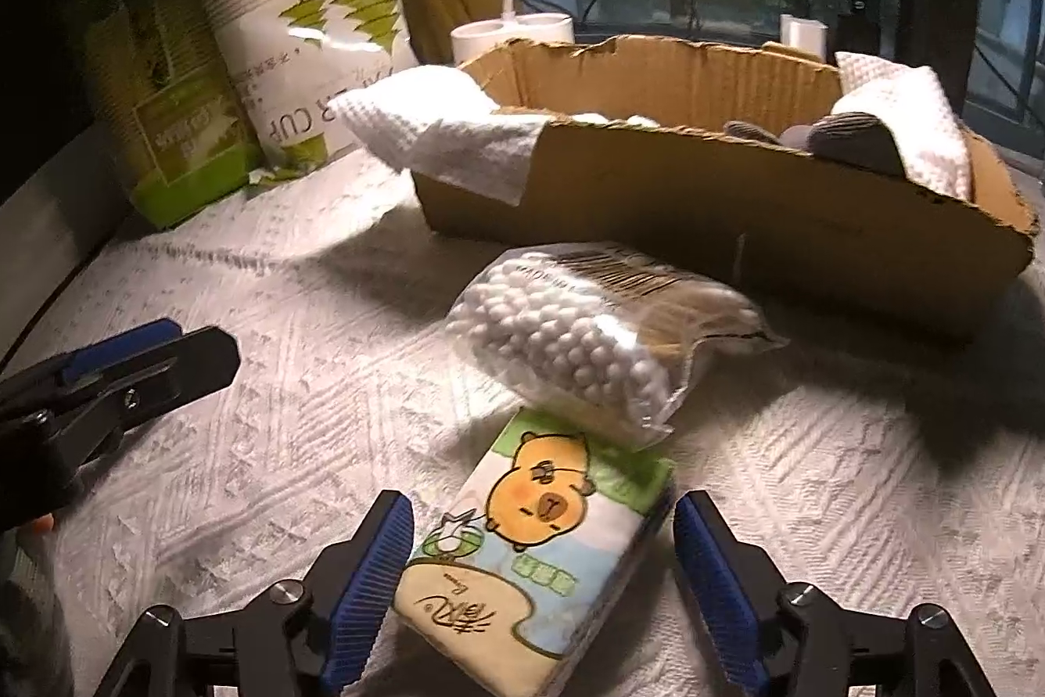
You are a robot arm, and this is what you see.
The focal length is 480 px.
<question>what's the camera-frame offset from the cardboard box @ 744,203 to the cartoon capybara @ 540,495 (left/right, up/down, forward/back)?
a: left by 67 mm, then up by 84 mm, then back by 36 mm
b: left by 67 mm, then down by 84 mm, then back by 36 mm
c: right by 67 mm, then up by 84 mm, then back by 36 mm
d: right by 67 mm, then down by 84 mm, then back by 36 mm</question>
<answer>b: left by 67 mm, then down by 84 mm, then back by 36 mm</answer>
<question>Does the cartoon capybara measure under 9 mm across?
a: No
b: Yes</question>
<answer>a: No</answer>
